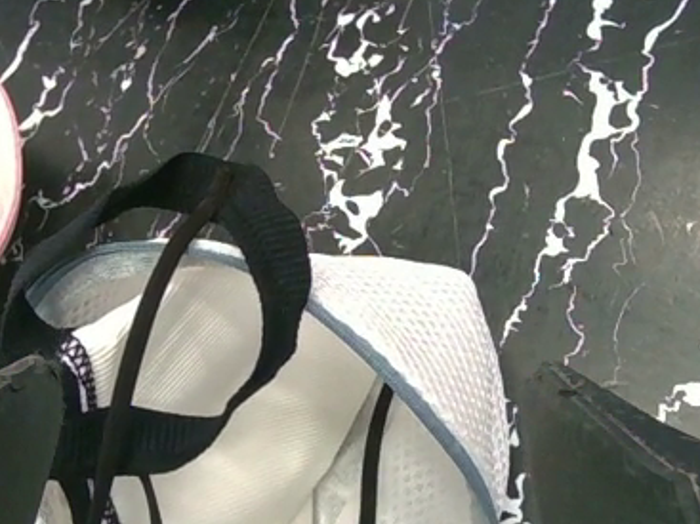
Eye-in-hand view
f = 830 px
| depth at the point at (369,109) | 0.403 metres. |
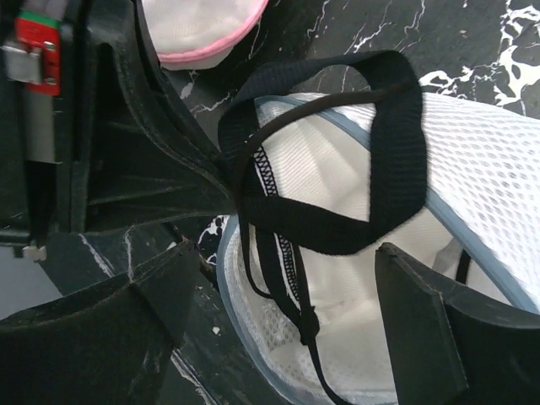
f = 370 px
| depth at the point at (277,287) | 0.186 metres. |
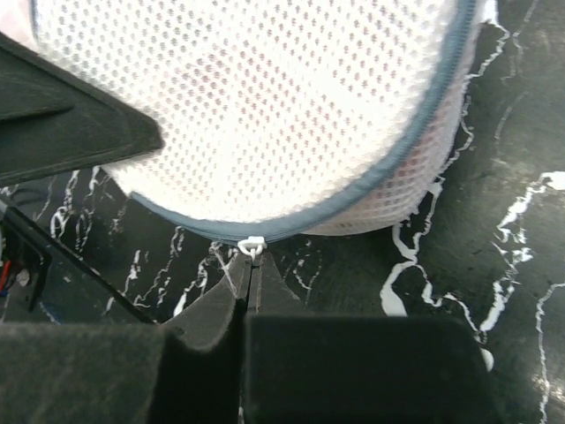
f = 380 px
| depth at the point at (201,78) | 0.148 metres. |
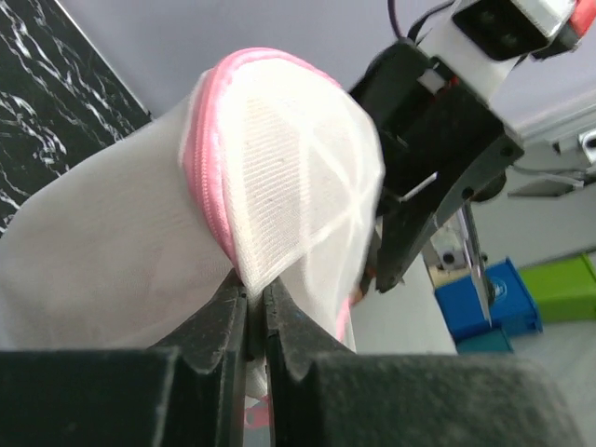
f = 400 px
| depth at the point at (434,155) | 0.270 metres. |
